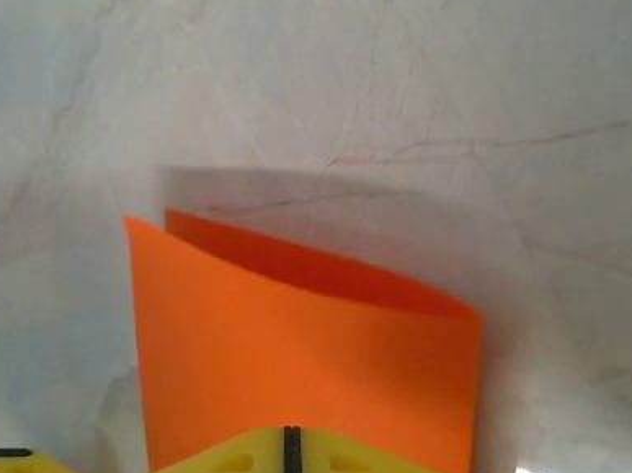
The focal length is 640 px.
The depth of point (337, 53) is 12 cm.
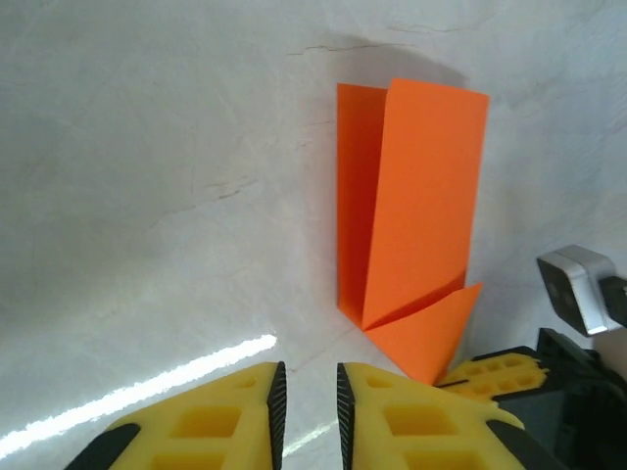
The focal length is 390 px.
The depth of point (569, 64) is 28 cm.
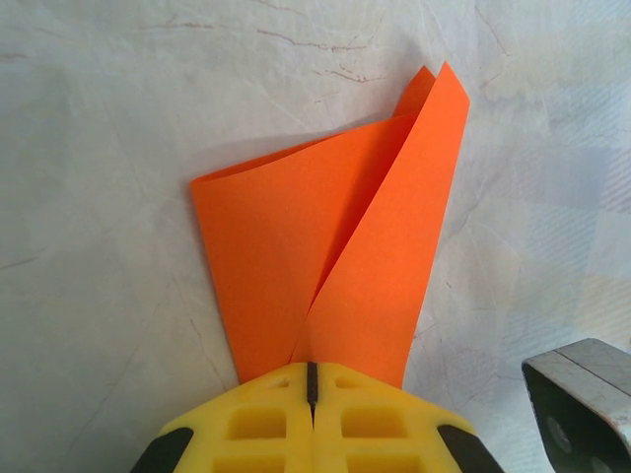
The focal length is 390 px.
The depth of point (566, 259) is 22 cm.
